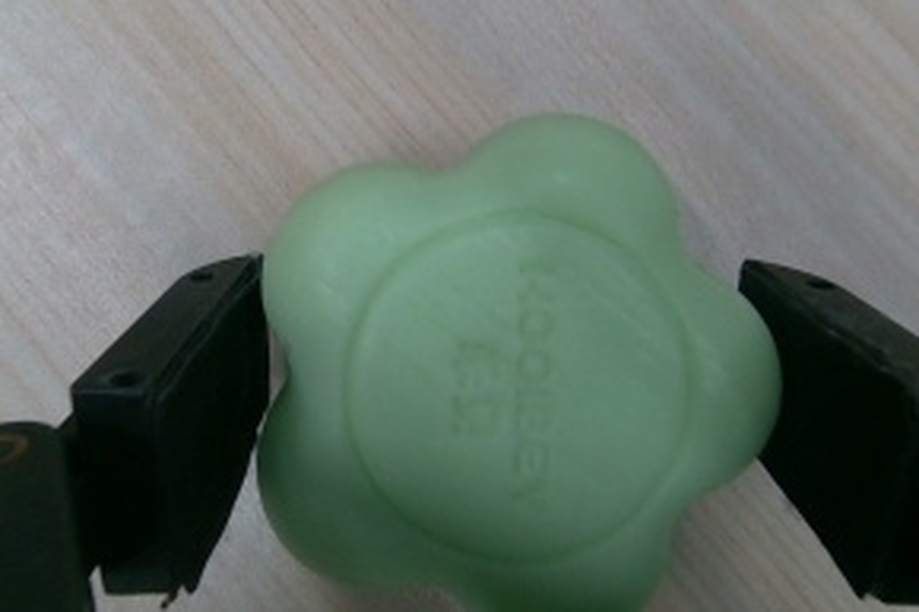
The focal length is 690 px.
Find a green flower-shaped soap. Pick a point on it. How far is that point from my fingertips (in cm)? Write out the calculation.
Where the fingertips would meet: pixel (484, 287), depth ≈ 11.2 cm
Green flower-shaped soap: pixel (530, 391), depth ≈ 6.5 cm
Ahead = object depth - fingertip depth = 6.5 - 11.2 = -4.7 cm
Right of the fingertips ≈ 0.1 cm
Down from the fingertips ≈ 0.7 cm
Distance = √(ahead² + right² + down²) = √((-4.7)² + 0.1² + 0.7²) = 4.8 cm
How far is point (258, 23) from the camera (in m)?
0.111
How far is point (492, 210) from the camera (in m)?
0.066
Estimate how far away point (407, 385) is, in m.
0.065
